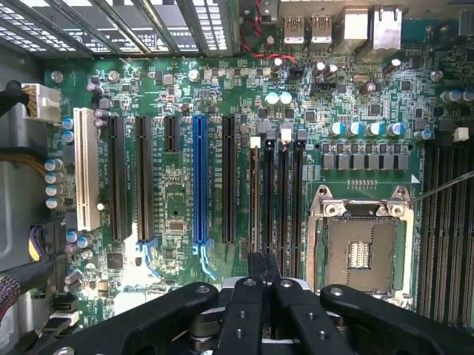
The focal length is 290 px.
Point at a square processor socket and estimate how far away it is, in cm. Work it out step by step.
Position in the image: (361, 243)
Edges: (327, 253), (392, 255)
Apparent size = √((392 - 327)² + (255 - 253)²) = 65 px
Physical size ≈ 4.8 cm
Distance = focal length × physical size / apparent size = 290 × 4.8 / 65 = 21.4 cm
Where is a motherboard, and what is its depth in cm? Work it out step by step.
Position in the image: (193, 164)
Edges: (49, 184), (424, 164)
Apparent size = √((424 - 49)² + (184 - 164)²) = 376 px
Physical size ≈ 27.0 cm
Distance = focal length × physical size / apparent size = 290 × 27.0 / 376 = 20.8 cm
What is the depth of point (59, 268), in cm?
20.9
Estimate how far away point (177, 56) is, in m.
0.20
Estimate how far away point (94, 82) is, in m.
0.21
